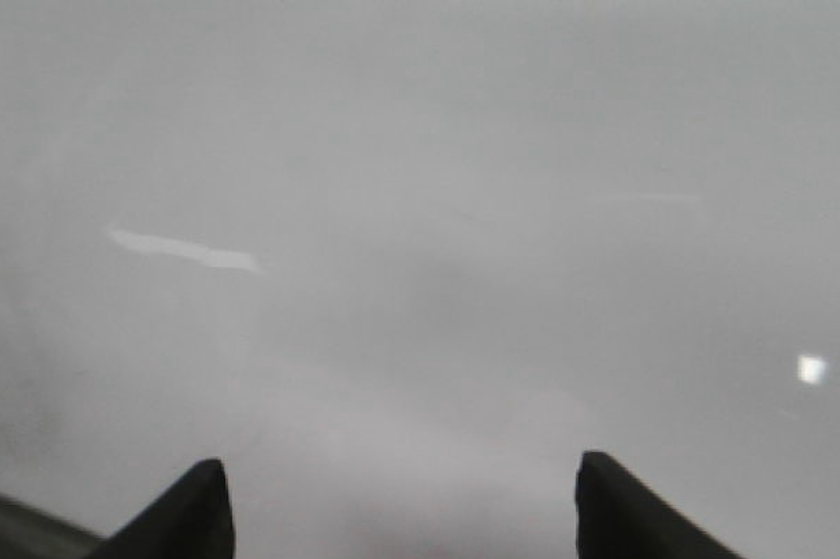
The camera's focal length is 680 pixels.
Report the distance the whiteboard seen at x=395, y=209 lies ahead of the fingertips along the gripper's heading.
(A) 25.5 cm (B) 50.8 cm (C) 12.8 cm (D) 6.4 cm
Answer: C
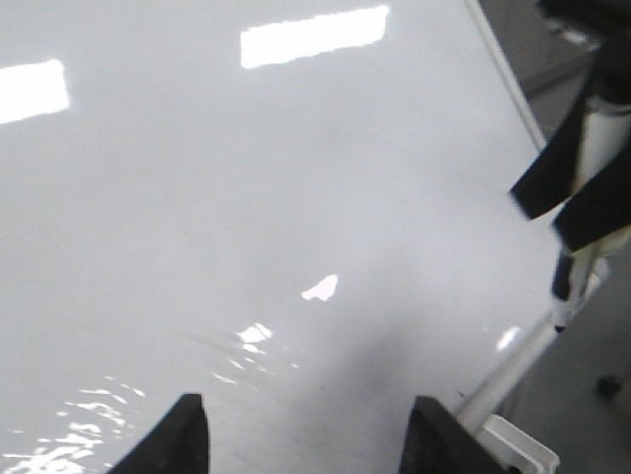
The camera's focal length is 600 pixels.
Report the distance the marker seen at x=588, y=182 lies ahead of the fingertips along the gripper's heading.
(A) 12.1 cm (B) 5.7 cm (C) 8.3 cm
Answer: A
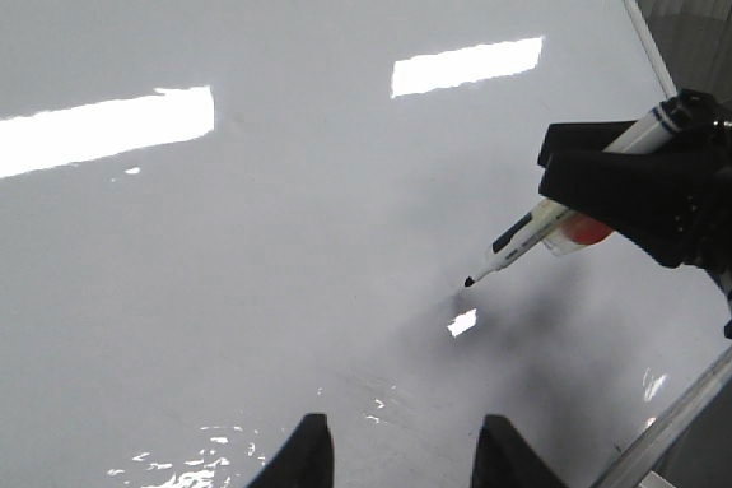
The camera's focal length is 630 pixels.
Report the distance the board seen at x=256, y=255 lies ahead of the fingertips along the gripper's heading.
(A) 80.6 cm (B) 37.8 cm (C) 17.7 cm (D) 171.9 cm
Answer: C
